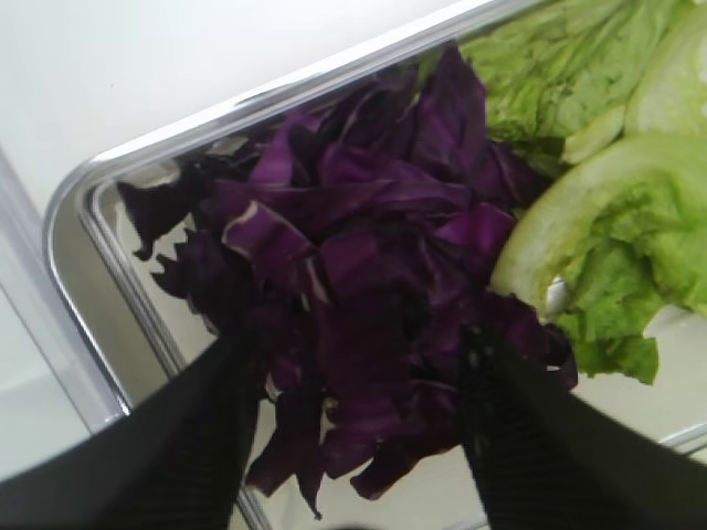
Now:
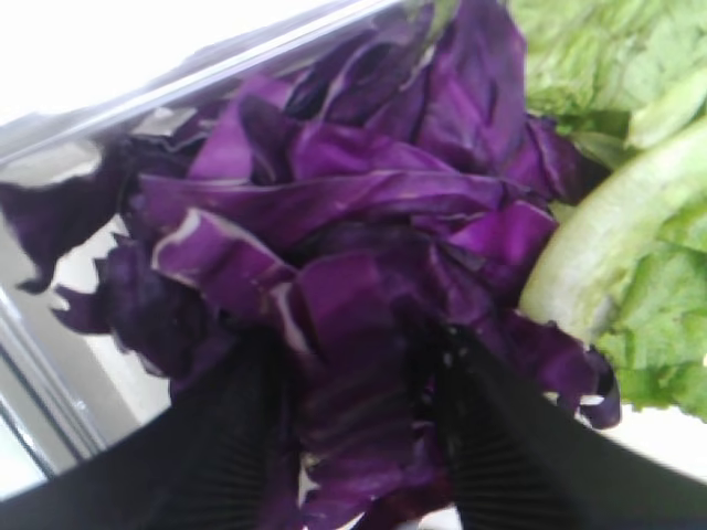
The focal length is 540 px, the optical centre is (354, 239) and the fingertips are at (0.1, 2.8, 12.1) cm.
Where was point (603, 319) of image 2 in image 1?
[561, 303]
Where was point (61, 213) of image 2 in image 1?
[156, 208]
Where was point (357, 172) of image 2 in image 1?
[366, 180]
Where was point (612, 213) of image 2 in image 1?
[553, 211]
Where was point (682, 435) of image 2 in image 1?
[629, 396]
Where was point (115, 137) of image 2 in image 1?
[195, 156]
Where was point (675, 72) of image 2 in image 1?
[594, 109]
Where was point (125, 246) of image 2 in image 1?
[199, 233]
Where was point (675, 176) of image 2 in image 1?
[596, 183]
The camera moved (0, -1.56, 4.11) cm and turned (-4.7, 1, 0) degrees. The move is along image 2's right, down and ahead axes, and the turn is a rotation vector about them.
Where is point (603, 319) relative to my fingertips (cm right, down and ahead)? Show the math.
Same point in image 1: (561, 303)
Lens distortion: small
Corrected for the turn = (561, 303) rotated by (4.7, -1, 0) degrees = (549, 258)
Parallax in y = 258 − 319 = -61 px
Pixels from centre = 258 − 239 = 19 px
Depth = (focal length × move down − pixels from centre × move ahead) / parallax = (540 × (-1.56) − 19 × 4.11) / (-61) = (-842.4 − 78.09) / (-61) = -920.49 / (-61) = 15.1 cm
Right of the camera = (x − centre x) × depth / focal length = (603 − 354) × 15.1 / 540 = 7.0 cm
Down from the camera = (y − centre y) × depth / focal length = (319 − 239) × 15.1 / 540 = 2.2 cm
Offset = (right, down, depth) − fingertips = (7.0, 2.2, 15.1) − (0.1, 2.8, 12.1) = (6.9, -0.6, 3.0) cm
Between the fingers? no
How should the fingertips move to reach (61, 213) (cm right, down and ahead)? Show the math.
Same point in image 1: (156, 208)
Lens distortion: small
Corrected for the turn = (156, 208) rotated by (4.7, -1, 0) degrees = (144, 163)
Parallax in x = 144 − 61 = 83 px
Pixels from centre = 144 − 354 = -210 px
Depth = (focal length × move right − pixels from centre × move ahead) / parallax = (540 × 0 − (-210) × 4.11) / 83 = (0 − (-863.1)) / 83 = 863.1 / 83 = 10.4 cm
Right of the camera = (x − centre x) × depth / focal length = (61 − 354) × 10.4 / 540 = -5.6 cm
Down from the camera = (y − centre y) × depth / focal length = (213 − 239) × 10.4 / 540 = -0.5 cm
Offset = (right, down, depth) − fingertips = (-5.6, -0.5, 10.4) − (0.1, 2.8, 12.1) = (-5.7, -3.3, -1.7) cm
Between the fingers? no
